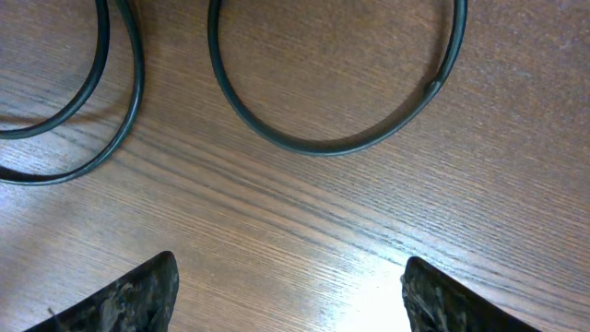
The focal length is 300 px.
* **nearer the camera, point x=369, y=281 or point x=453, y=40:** Point x=453, y=40.
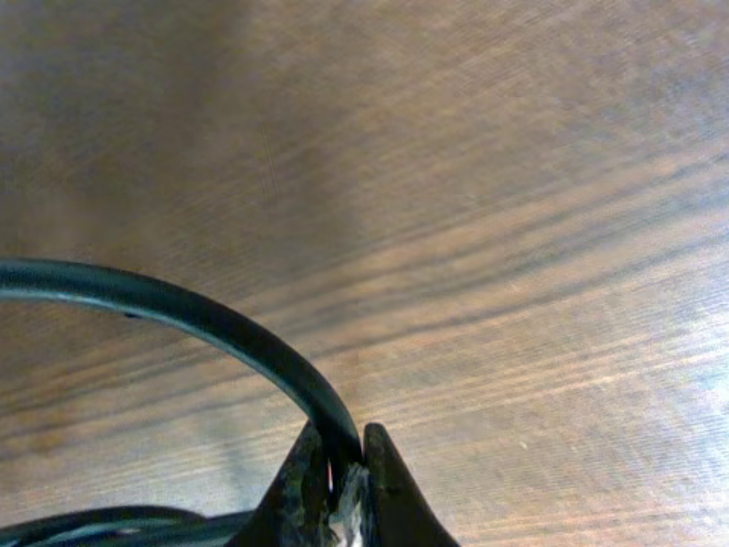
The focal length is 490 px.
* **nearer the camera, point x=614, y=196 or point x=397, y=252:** Point x=614, y=196.
